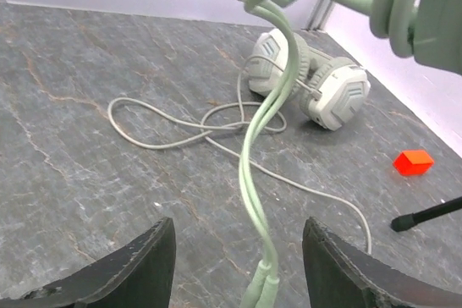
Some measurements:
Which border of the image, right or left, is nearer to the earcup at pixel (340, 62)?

Right.

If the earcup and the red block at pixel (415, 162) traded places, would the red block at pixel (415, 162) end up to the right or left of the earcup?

Left.

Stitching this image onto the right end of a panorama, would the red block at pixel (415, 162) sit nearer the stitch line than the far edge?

No.

